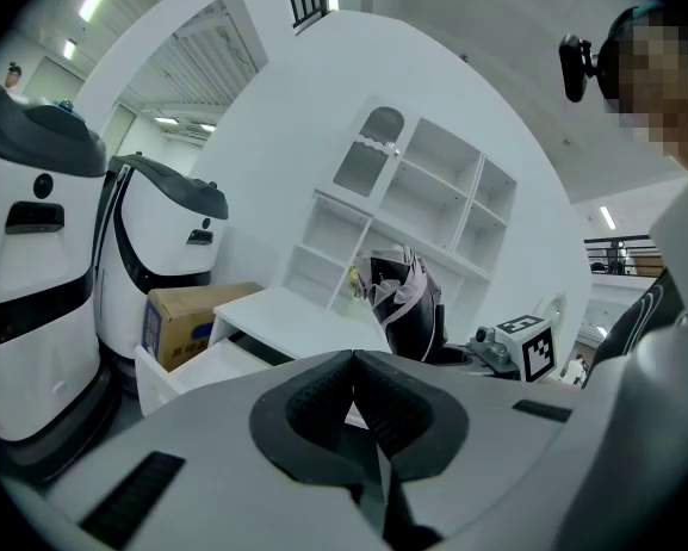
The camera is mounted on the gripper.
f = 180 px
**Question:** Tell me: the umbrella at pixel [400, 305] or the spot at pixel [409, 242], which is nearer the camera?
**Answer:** umbrella at pixel [400, 305]

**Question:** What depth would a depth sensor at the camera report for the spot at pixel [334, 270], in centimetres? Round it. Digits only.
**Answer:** 106

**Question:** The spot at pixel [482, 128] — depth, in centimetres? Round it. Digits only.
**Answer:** 93

